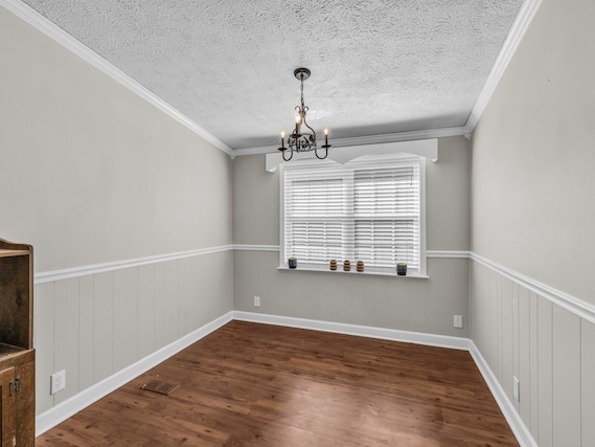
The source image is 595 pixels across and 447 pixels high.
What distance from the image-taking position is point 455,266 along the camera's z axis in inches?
133

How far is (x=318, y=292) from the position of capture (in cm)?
389

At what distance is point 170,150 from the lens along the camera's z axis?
10.0 ft

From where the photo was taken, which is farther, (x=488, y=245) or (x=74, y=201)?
(x=488, y=245)

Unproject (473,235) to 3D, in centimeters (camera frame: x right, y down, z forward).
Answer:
(184, 12, 314)

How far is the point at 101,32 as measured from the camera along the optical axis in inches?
74.7

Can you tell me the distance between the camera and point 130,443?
1.84 meters

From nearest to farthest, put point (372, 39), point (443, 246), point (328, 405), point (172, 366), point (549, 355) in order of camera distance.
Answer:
point (549, 355), point (372, 39), point (328, 405), point (172, 366), point (443, 246)

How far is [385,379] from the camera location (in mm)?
2624

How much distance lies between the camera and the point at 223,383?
2.54m

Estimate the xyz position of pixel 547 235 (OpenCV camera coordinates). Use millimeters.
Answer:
(1227, 57, 1473)

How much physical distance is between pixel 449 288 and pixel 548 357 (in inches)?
76.4

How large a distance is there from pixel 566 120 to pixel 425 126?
216 cm

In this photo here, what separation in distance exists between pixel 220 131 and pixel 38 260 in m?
2.30

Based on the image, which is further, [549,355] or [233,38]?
[233,38]

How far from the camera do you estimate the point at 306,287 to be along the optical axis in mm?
3947

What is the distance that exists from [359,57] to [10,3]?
80.6 inches

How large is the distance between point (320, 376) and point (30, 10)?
326 cm

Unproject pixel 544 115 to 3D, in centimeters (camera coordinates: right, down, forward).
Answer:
(123, -54, 150)

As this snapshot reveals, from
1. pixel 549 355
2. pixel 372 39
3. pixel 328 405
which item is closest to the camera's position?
pixel 549 355

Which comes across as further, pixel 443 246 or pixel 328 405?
pixel 443 246

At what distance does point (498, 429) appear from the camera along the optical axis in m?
1.96

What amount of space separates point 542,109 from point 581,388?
1.29m
